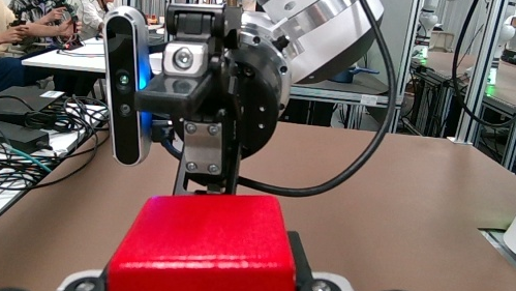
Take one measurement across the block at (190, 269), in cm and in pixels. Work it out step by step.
True span: about 5.0 cm
Opposite edges: (108, 269), (295, 269)
Span in pixels = 295 - 108 = 187 px
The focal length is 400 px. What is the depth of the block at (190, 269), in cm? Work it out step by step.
Depth = focal length * true span / span in pixels = 400 * 5.0 / 187 = 10.7 cm
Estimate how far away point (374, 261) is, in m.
0.70
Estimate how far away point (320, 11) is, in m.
0.33
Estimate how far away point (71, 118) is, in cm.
119.7
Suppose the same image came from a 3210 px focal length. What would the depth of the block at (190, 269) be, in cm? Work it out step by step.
Depth = focal length * true span / span in pixels = 3210 * 5.0 / 187 = 85.8 cm
